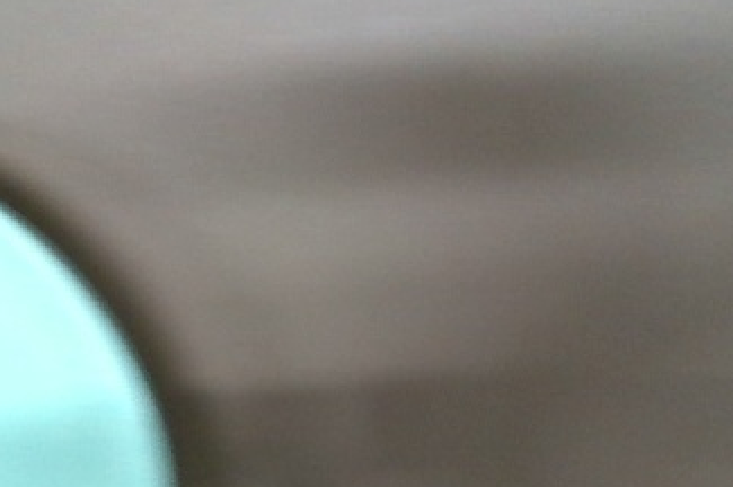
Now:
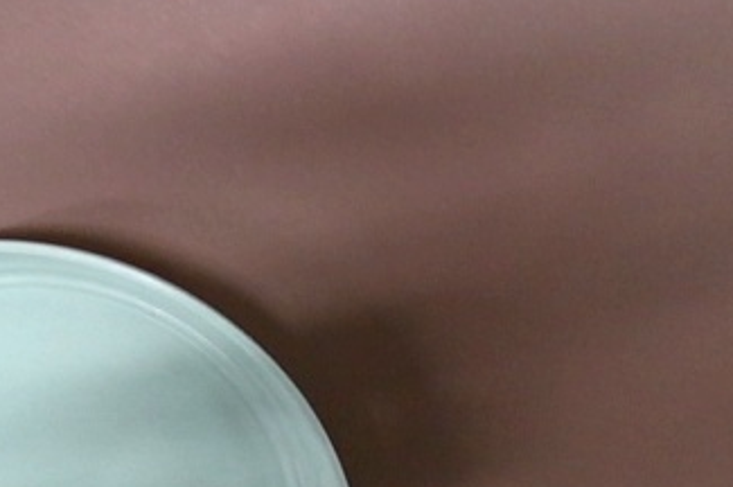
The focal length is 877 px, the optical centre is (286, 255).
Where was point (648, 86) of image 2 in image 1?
[579, 88]
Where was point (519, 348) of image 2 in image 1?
[391, 358]
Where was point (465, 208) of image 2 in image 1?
[352, 191]
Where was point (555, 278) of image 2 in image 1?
[442, 288]
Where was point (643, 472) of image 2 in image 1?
out of view
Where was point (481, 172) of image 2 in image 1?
[375, 153]
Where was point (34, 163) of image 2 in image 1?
out of view
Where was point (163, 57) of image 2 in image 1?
out of view
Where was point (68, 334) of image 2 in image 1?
out of view
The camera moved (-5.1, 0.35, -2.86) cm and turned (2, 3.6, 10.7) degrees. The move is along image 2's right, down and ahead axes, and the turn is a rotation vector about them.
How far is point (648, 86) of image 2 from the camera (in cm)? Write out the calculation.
Match in image 1: (579, 88)
Lens distortion: small
Without the rotation = (579, 88) rotated by (-2, -3.6, -10.7) degrees = (485, 77)
Disparity in x = 485 − 648 = -163 px
Pixels from centre = 485 − 286 = 199 px
Depth = (focal length × move right − pixels from centre × move ahead) ÷ disparity = (877 × (-5.1) − 199 × (-2.86)) ÷ (-163) = (-4472.7 − (-569.14)) ÷ (-163) = -3903.56 ÷ (-163) = 23.9 cm
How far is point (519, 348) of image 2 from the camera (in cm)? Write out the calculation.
Match in image 1: (391, 358)
Lens distortion: small
Without the rotation = (391, 358) rotated by (-2, -3.6, -10.7) degrees = (356, 372)
Disparity in x = 356 − 519 = -163 px
Pixels from centre = 356 − 286 = 70 px
Depth = (focal length × move right − pixels from centre × move ahead) ÷ disparity = (877 × (-5.1) − 70 × (-2.86)) ÷ (-163) = (-4472.7 − (-200.2)) ÷ (-163) = -4272.5 ÷ (-163) = 26.2 cm
